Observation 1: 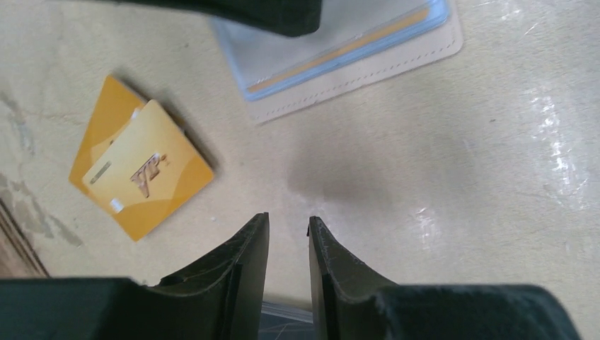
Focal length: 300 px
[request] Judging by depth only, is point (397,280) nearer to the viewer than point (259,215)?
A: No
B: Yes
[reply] A: No
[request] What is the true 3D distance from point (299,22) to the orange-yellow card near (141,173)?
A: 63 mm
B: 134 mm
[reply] B: 134 mm
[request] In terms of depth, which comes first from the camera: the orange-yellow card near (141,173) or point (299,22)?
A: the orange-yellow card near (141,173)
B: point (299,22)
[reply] B: point (299,22)
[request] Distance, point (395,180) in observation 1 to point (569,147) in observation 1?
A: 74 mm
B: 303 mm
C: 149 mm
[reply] A: 74 mm
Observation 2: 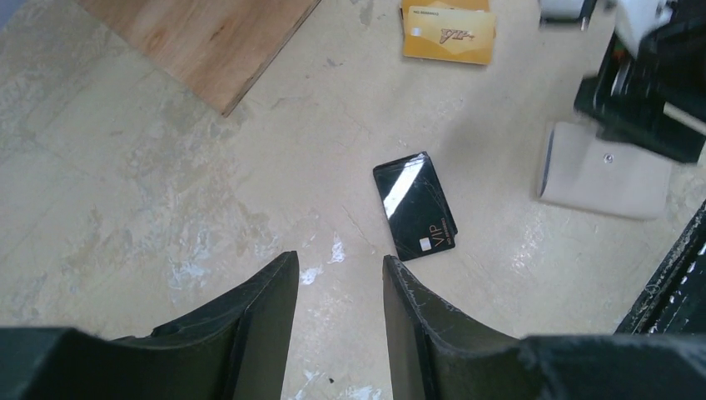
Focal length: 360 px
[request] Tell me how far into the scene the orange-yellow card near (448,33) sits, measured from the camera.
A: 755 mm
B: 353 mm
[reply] B: 353 mm
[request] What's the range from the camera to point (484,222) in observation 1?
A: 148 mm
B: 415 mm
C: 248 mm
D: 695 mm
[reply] A: 148 mm
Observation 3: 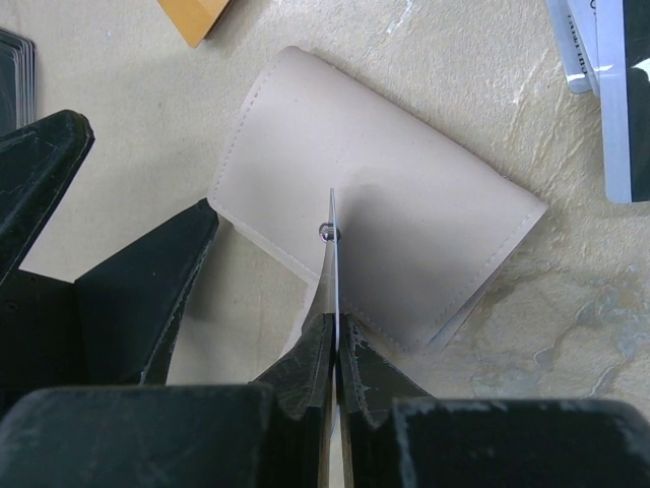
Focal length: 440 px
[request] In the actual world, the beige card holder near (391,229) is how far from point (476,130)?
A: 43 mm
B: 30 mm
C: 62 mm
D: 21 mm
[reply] A: 43 mm
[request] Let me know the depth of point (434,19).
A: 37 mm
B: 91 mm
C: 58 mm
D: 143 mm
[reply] D: 143 mm
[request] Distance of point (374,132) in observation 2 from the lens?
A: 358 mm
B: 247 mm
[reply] A: 358 mm
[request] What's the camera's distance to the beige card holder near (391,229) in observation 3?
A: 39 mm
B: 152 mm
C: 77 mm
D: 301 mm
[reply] B: 152 mm
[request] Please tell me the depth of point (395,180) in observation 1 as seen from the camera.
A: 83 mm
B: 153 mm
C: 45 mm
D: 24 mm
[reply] B: 153 mm
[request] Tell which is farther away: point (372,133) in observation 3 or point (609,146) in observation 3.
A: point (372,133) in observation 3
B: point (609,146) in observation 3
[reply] A: point (372,133) in observation 3
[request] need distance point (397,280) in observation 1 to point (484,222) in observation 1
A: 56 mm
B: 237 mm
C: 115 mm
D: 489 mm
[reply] A: 56 mm
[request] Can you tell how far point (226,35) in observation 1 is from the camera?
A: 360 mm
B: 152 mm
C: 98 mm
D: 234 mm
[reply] B: 152 mm
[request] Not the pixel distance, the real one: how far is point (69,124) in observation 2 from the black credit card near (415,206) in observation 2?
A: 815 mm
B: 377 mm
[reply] B: 377 mm
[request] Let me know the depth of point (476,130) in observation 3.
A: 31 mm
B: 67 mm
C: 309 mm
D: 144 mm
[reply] D: 144 mm
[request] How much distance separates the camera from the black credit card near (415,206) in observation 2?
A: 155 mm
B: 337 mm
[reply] B: 337 mm
